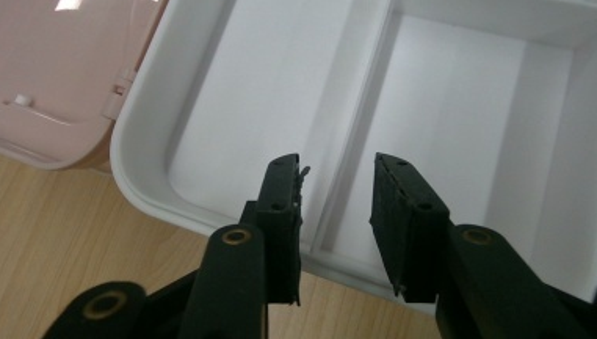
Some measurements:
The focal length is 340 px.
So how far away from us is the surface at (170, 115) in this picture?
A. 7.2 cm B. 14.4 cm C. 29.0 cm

B

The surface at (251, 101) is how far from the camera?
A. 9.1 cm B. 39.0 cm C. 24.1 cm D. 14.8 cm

D

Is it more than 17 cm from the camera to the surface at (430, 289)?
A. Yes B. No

B

